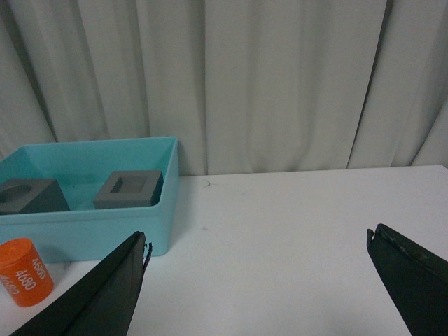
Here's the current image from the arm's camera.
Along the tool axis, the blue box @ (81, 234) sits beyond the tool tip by 21.7 cm.
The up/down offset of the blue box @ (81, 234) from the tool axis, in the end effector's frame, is 20.2 cm down.
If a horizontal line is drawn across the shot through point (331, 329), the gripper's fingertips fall above it.
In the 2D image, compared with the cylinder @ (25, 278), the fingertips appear higher.
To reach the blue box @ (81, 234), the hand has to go left.
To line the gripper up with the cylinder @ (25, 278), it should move 25.5 cm left and 21.6 cm down.
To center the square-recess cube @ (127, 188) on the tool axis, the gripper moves 17.2 cm left and 18.8 cm down.
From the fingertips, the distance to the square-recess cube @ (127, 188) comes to 40.3 cm.
